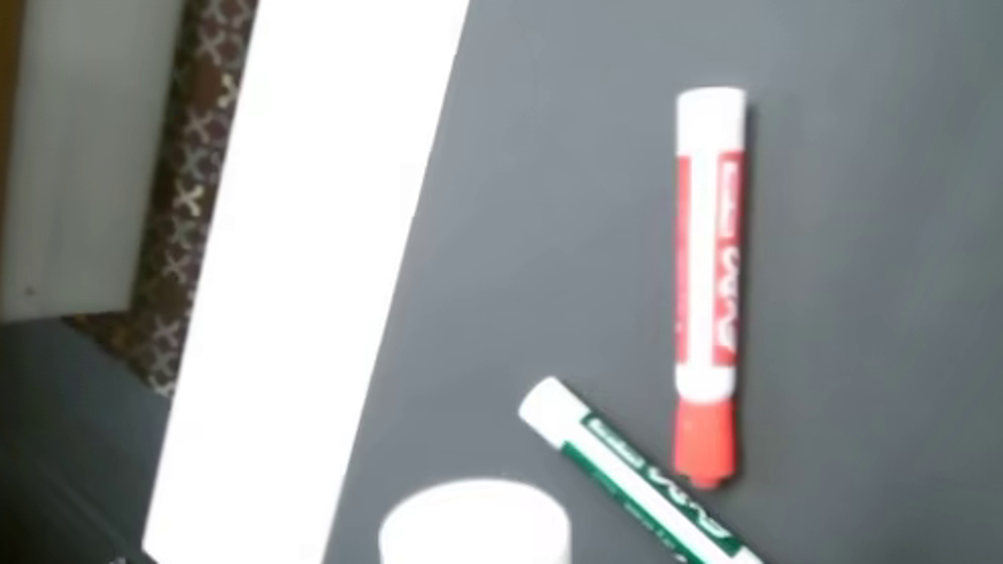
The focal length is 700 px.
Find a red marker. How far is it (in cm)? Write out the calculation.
Location: (710, 112)
Opposite edges: (706, 488), (712, 88)
Size in pixels = sqrt((712 - 706)**2 + (488 - 88)**2) = 400 px
Actual size ~ 13.0 cm
Distance from the camera = focal length * actual size / size in pixels = 700 * 13.0 / 400 = 22.8 cm
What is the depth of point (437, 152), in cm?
29.3
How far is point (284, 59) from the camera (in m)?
0.333
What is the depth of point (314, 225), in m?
0.335
